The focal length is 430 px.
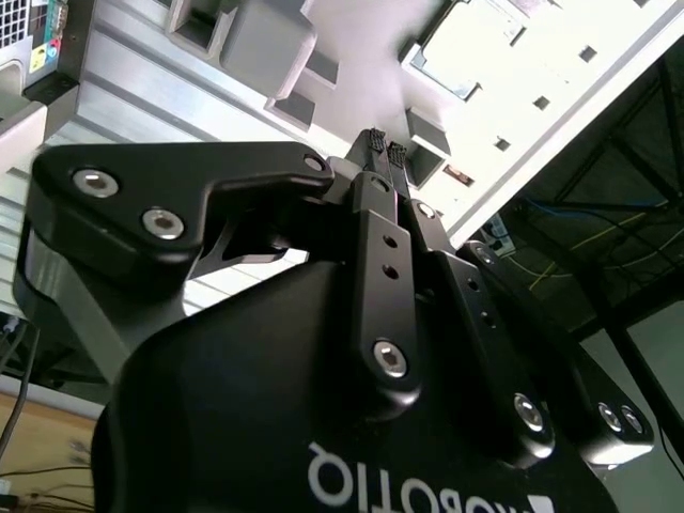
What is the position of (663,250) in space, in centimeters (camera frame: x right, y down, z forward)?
(106.7, -1.5, 138.0)

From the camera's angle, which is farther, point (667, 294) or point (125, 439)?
point (667, 294)

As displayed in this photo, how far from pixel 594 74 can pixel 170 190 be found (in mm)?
320

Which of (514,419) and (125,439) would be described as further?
(514,419)

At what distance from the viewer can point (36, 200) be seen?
7.3cm

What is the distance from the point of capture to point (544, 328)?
0.361 ft

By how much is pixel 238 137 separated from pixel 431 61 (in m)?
0.15

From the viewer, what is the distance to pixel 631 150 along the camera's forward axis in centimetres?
111.3

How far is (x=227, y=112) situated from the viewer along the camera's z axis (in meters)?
0.32

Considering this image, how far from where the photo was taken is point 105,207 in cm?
7.2

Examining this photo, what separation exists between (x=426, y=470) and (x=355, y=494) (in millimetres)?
15

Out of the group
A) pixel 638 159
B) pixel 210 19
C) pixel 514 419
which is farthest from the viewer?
pixel 638 159

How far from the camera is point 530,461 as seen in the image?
7.5cm

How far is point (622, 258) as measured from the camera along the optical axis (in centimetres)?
141.1

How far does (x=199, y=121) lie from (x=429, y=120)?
17.4 centimetres

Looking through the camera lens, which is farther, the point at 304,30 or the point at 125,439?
the point at 304,30

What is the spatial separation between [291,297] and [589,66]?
12.20 inches

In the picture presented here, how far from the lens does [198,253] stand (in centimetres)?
7.8

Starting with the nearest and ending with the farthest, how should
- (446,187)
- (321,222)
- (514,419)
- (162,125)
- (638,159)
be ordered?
(514,419)
(321,222)
(162,125)
(446,187)
(638,159)

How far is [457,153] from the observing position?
1.105ft

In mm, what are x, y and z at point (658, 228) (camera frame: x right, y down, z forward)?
(1010, -86, 1324)

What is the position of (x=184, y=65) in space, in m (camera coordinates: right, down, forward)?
(-0.110, -0.134, 0.298)

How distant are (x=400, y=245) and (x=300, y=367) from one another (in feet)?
0.14
